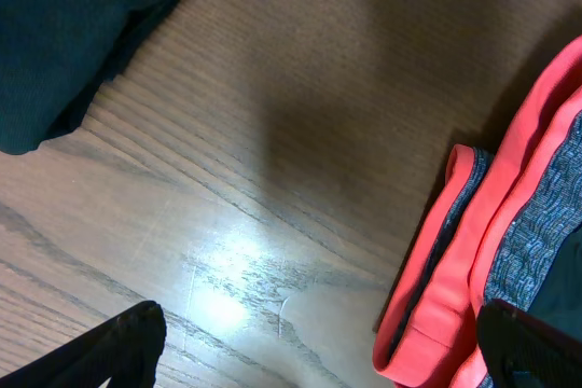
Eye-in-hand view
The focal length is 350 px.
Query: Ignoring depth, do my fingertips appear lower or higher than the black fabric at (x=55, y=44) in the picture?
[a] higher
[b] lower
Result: [b]
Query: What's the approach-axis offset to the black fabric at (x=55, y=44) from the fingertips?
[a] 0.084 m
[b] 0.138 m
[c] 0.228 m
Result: [a]
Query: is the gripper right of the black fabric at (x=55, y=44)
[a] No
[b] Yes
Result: [b]
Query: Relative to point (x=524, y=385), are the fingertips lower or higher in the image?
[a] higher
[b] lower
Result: [a]
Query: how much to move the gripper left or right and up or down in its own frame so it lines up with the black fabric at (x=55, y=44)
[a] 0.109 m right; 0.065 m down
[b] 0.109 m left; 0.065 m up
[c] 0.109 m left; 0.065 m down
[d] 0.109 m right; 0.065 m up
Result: [b]
